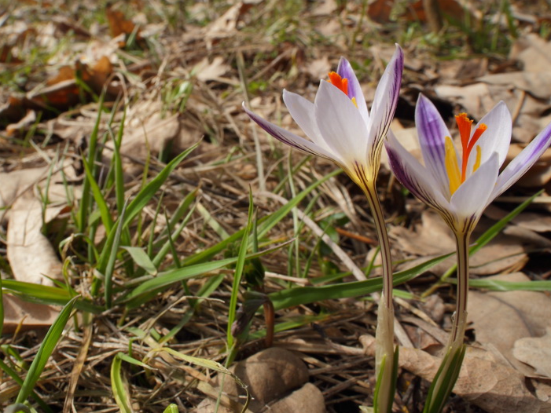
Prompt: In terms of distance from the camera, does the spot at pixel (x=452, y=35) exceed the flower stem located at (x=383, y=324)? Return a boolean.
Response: True

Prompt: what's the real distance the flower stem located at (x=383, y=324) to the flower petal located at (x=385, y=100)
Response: Looks like 56 mm.

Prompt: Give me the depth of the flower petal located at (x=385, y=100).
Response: Its depth is about 137 mm.

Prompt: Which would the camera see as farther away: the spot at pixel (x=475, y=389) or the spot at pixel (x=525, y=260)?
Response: I think the spot at pixel (x=525, y=260).

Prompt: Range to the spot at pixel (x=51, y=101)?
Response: Depth: 370 mm.

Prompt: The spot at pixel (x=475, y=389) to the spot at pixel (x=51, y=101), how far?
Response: They're about 274 mm apart.

